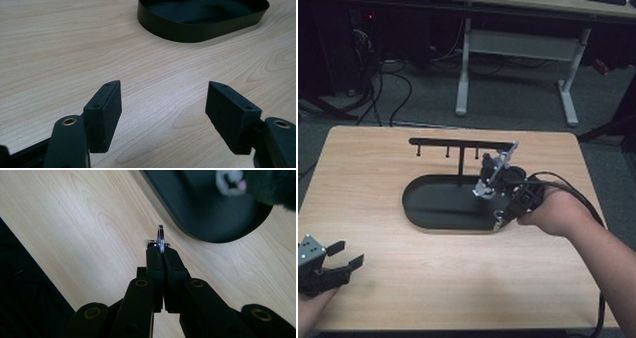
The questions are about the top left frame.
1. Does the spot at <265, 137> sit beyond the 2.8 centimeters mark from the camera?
yes
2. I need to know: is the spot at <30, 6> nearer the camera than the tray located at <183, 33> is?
no
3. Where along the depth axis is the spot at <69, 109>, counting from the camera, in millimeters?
151 millimeters
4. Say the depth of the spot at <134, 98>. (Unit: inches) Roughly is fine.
7 inches
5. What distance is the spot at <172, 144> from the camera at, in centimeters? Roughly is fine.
14 centimeters
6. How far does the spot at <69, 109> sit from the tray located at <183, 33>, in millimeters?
184 millimeters
